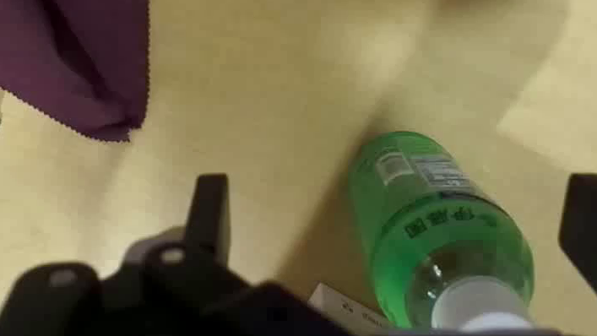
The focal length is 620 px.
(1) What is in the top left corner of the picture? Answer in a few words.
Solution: A dark purple cloth
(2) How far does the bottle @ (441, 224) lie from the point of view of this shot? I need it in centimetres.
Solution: 25.5 cm
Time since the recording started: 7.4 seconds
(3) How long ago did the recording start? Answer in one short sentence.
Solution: The recording started 7.4 seconds ago.
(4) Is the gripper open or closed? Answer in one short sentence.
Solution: The gripper is open.
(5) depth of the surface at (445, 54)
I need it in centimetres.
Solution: 38.2 cm
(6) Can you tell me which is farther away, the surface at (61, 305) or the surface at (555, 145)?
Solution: The surface at (555, 145)
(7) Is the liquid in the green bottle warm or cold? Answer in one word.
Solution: I can't tell the liquid's temperature from a photo.
